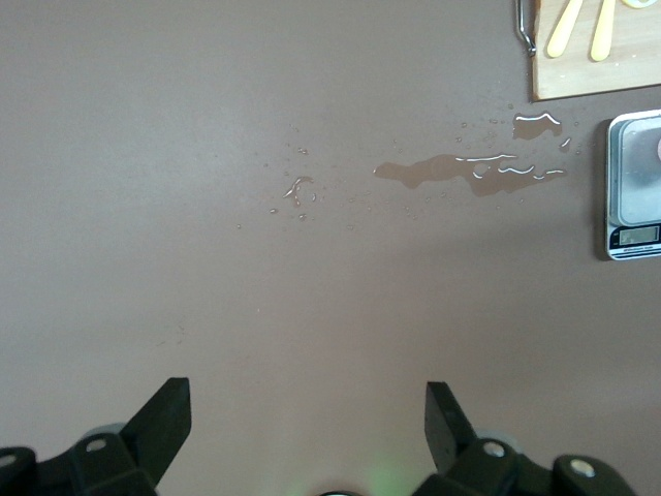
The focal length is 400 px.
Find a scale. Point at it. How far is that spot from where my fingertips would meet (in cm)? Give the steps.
Where the fingertips would meet: pixel (308, 403), depth ≈ 16.4 cm
Scale: pixel (634, 133), depth ≈ 52.1 cm
Forward = object depth - fingertip depth = 52.1 - 16.4 = 35.7 cm
Right of the fingertips ≈ 40.6 cm
Down from the fingertips ≈ -21.8 cm
Total distance = √(forward² + right² + down²) = √(35.7² + 40.6² + (-21.8)²) = 58.3 cm
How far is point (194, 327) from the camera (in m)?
0.633
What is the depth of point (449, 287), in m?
0.612
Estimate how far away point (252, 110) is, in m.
0.559
